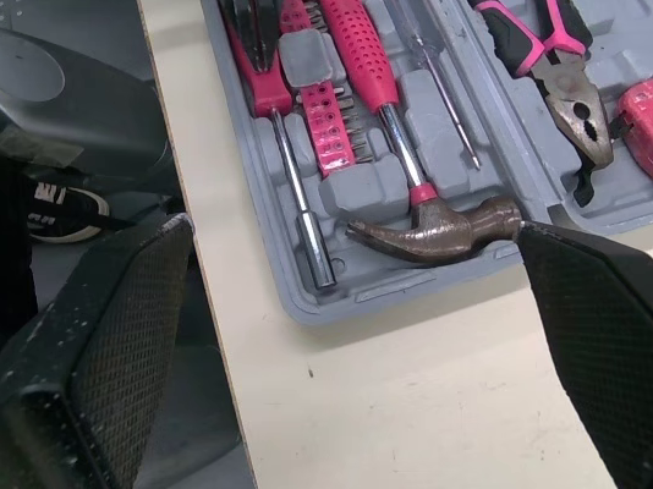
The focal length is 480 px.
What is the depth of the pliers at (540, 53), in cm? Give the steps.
True size ~ 4.6 cm
Endpoints: (508, 70), (587, 29)
Size in the image = sqrt((587 - 508)**2 + (70 - 29)**2) = 89 px
Depth = focal length * true size / size in the image = 480 * 4.6 / 89 = 24.8 cm
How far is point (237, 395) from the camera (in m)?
0.203
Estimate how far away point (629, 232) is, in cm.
22.5
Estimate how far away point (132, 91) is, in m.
0.409
